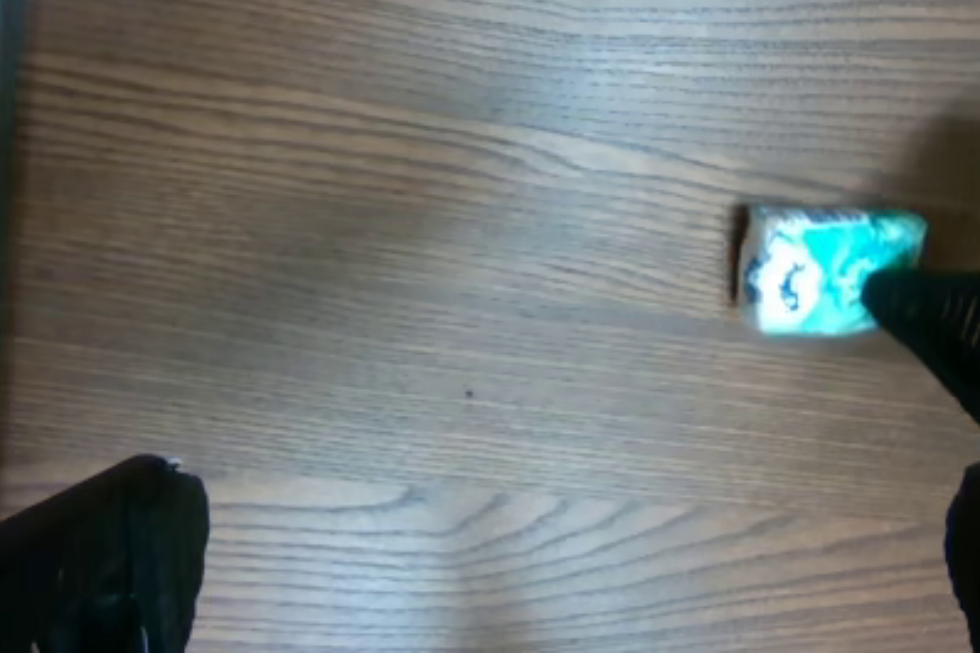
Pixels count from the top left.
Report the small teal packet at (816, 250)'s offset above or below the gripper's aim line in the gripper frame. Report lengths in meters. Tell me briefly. You'd move 0.089 meters down.
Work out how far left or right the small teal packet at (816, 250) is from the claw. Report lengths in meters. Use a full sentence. I need to move sideways to line up with the small teal packet at (816, 250), and the move is 0.103 meters to the right.
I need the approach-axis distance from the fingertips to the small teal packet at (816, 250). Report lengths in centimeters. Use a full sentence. Along where the gripper points, the separation between its tips and the small teal packet at (816, 250) is 22.3 centimeters.
